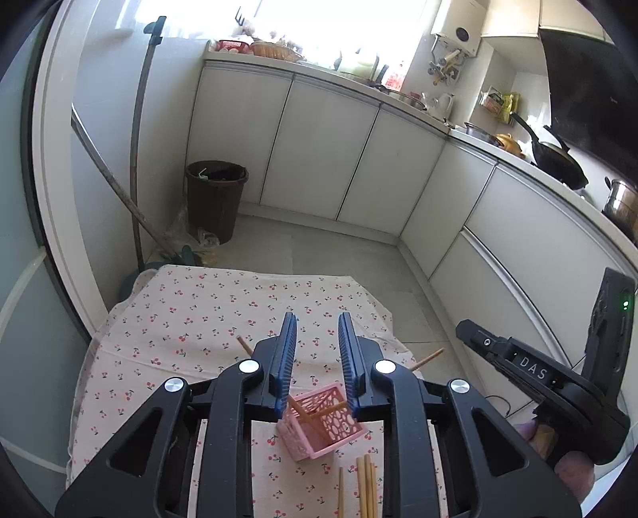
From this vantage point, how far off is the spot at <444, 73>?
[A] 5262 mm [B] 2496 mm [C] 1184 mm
C
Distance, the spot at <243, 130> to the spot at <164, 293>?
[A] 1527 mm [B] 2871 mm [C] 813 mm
C
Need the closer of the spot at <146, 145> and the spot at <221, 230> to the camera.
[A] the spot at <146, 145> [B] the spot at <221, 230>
A
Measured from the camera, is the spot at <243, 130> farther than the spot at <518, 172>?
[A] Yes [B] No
A
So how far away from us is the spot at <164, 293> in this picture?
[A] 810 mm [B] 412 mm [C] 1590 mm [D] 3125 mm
B
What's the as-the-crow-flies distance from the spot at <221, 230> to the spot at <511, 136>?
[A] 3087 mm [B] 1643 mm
B
